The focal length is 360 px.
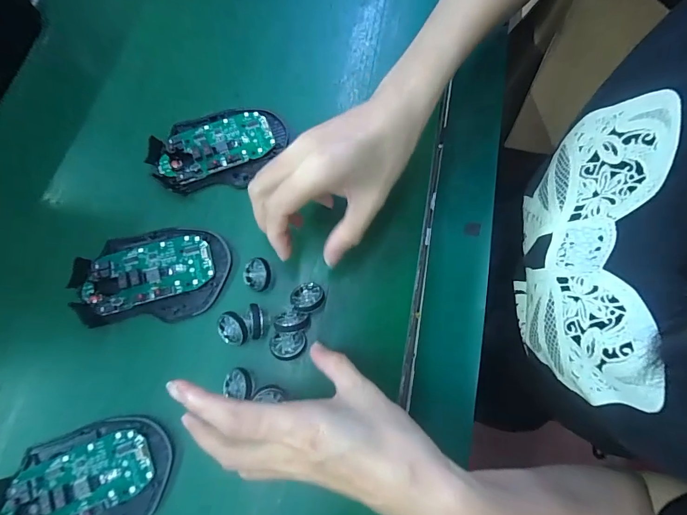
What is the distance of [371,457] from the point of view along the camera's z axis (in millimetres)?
187

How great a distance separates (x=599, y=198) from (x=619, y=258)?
39 millimetres

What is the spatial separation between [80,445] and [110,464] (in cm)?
2.6

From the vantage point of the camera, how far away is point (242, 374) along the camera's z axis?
0.845 ft

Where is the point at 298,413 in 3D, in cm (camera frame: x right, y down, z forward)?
(-2.5, 8.7, 20.1)

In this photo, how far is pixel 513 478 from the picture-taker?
225 mm

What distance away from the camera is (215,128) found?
31.2 cm

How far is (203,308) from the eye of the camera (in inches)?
11.10

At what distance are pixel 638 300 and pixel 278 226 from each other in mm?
200

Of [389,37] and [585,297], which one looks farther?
[389,37]

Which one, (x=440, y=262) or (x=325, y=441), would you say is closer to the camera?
(x=325, y=441)

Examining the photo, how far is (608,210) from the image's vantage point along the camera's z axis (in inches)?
7.98

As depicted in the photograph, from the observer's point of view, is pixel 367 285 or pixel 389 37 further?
pixel 389 37

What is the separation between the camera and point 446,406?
269 millimetres

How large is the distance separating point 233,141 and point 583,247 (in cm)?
27.3

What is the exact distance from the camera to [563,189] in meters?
0.224

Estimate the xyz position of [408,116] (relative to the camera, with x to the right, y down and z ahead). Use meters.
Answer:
(0.043, -0.093, 0.236)

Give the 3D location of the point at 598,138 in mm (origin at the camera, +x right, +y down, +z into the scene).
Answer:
(149, -69, 209)

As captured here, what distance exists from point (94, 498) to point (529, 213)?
36.3 centimetres

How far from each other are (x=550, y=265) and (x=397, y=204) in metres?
0.138

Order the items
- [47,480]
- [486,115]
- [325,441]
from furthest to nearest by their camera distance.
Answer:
[486,115] > [47,480] > [325,441]

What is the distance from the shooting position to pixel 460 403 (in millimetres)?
269

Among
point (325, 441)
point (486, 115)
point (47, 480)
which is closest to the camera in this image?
point (325, 441)
